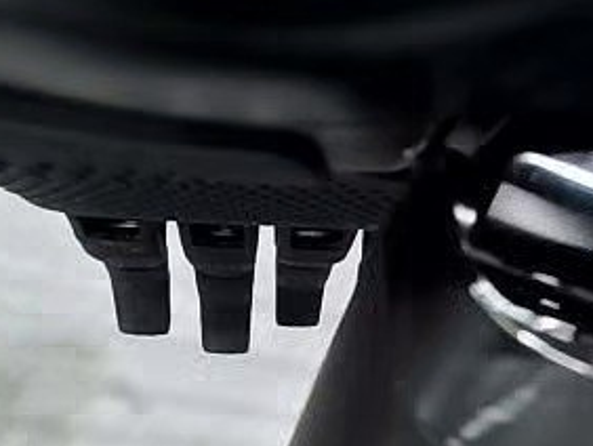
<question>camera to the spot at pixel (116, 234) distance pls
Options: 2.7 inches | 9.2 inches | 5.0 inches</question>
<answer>5.0 inches</answer>
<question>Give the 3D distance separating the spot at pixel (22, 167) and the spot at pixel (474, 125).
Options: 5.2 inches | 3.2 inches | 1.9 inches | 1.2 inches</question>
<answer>1.9 inches</answer>
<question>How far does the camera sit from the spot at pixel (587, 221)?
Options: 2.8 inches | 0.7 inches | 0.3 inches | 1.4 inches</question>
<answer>2.8 inches</answer>
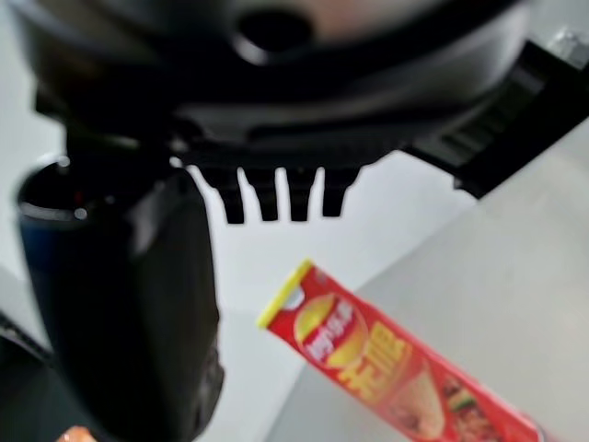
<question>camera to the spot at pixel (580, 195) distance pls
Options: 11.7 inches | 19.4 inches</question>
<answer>11.7 inches</answer>
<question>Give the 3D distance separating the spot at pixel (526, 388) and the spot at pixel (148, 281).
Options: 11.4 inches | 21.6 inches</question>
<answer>11.4 inches</answer>
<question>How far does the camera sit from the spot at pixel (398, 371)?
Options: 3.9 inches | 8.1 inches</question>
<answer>8.1 inches</answer>
